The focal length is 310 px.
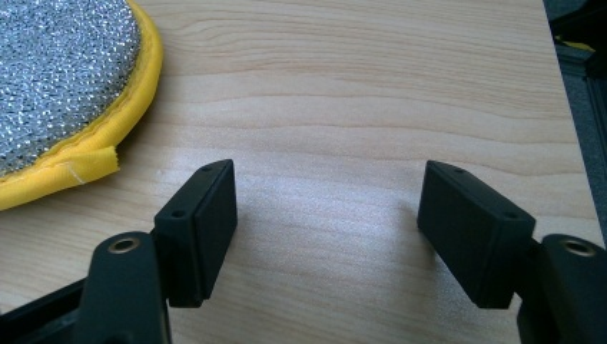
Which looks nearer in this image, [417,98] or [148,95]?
[148,95]

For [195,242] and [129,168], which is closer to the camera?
[195,242]

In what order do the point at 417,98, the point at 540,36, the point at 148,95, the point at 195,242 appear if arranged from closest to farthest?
the point at 195,242
the point at 148,95
the point at 417,98
the point at 540,36

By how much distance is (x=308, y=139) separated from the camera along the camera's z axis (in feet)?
0.409

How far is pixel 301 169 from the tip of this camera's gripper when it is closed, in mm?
13

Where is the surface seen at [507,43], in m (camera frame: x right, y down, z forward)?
(0.102, -0.064, 0.154)

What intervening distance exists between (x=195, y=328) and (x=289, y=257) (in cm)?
3.5

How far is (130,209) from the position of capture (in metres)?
0.110

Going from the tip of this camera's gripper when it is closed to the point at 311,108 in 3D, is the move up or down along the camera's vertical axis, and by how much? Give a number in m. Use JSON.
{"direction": "up", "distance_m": 0.033}

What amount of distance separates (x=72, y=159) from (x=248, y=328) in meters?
0.074

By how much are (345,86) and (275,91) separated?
31mm

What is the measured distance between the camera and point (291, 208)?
0.365 feet

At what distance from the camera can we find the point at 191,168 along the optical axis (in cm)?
11.8

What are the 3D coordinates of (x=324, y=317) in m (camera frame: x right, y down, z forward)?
(0.007, 0.045, 0.095)

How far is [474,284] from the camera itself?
0.069 meters

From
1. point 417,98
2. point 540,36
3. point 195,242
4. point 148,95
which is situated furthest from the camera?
point 540,36

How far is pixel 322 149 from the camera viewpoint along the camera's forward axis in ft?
0.403

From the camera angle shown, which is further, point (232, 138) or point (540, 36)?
point (540, 36)

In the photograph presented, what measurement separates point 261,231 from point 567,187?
115mm

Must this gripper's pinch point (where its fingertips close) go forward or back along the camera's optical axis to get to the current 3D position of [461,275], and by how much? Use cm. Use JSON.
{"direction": "back", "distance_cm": 3.9}

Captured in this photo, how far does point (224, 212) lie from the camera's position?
0.083 meters

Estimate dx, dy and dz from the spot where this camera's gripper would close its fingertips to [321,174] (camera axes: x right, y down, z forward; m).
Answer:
(-0.002, -0.006, 0.005)

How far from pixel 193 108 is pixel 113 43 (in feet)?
0.117

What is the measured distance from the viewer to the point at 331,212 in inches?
4.36

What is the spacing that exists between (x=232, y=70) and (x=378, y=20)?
0.080 m

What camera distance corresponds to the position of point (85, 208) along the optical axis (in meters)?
0.110

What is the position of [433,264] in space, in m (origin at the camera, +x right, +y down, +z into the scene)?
(0.043, 0.031, 0.103)
